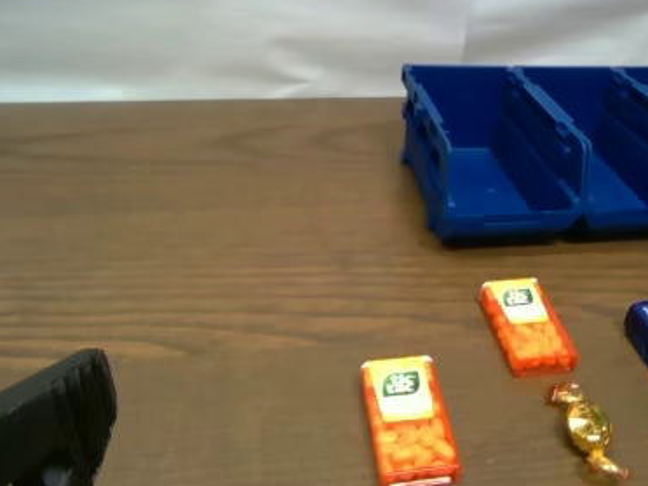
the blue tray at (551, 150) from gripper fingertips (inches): 14.0
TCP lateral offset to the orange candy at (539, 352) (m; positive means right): 0.081
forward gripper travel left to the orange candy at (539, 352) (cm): 17.4
